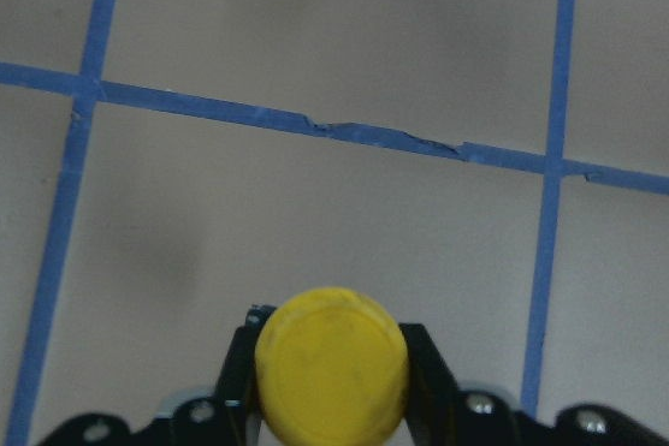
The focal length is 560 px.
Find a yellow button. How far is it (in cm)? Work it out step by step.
Pixel: (330, 352)
Endpoints: (256, 366), (408, 366)
Size in the image = 408 - 256 = 152 px
Actual size ≈ 3.7 cm
Distance from the camera = focal length * actual size / size in the image = 560 * 3.7 / 152 = 13.6 cm
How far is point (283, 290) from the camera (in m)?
0.27
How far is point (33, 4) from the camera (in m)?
0.26
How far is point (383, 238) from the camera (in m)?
0.28
